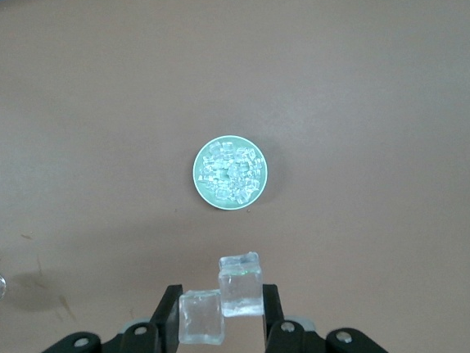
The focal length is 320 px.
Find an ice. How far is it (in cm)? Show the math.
Location: (201, 321)
Opposite edges: (201, 291), (201, 343)
Apparent size = 343 - 291 = 52 px
Physical size ~ 2.5 cm
Distance = focal length * physical size / apparent size = 320 * 2.5 / 52 = 15.4 cm
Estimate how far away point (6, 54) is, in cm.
60.7
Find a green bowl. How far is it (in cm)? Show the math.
Location: (239, 142)
Opposite edges: (230, 135), (230, 210)
Apparent size = 210 - 135 = 75 px
Physical size ~ 13.8 cm
Distance = focal length * physical size / apparent size = 320 * 13.8 / 75 = 58.9 cm
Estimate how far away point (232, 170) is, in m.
0.60
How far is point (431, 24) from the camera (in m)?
0.60
